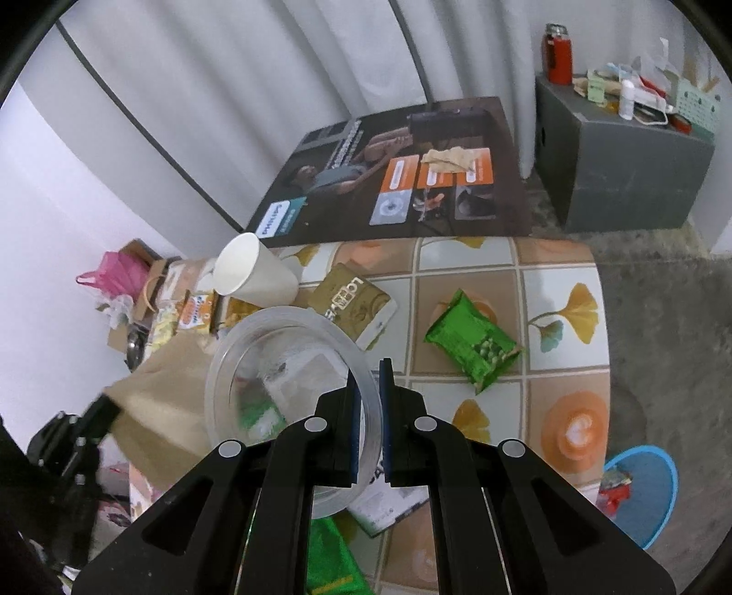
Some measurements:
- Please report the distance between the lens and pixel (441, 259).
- 11 inches
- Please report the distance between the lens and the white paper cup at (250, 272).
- 10 inches
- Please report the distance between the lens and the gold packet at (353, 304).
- 10 inches
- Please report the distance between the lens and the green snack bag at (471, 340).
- 8 inches
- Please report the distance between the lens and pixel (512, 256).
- 10 inches
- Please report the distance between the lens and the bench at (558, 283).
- 8 inches
